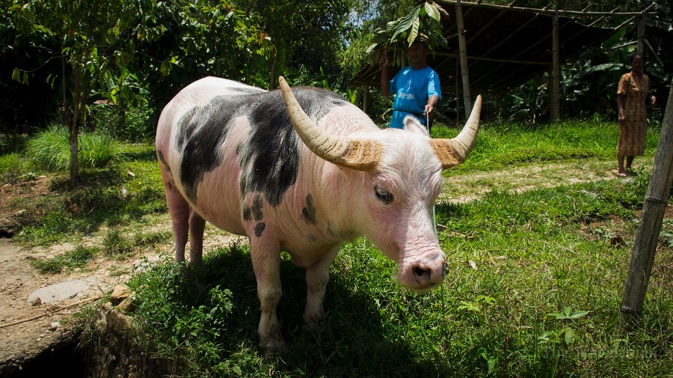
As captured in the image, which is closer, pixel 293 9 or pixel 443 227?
pixel 443 227

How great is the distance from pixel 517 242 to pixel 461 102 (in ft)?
39.5

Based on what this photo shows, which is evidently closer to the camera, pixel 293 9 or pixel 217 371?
pixel 217 371

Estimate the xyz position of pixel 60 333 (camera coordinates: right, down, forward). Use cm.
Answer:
(-205, 107, 322)

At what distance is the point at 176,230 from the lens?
12.0 feet

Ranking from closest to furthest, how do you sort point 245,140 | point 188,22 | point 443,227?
point 245,140
point 443,227
point 188,22

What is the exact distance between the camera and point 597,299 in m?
2.78

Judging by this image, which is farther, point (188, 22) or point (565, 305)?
point (188, 22)

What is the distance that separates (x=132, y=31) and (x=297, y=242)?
604 centimetres

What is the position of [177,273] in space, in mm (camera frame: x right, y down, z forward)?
(-1182, 629, 3229)

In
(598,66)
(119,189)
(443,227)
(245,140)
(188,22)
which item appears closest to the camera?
(245,140)

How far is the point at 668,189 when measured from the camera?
2.28 meters

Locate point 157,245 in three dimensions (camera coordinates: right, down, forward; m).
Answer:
(-1.93, 0.60, 4.67)

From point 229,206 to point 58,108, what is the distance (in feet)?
35.8

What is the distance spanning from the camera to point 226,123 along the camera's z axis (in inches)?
114

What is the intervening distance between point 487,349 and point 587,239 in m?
2.16

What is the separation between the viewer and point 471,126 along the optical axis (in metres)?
2.26

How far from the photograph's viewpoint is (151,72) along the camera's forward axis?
8.51m

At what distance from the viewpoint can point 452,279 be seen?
3223mm

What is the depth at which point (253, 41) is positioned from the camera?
6.86m

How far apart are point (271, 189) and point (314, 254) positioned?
51 cm

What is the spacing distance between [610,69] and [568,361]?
12305 mm

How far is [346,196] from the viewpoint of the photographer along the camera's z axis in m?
2.18
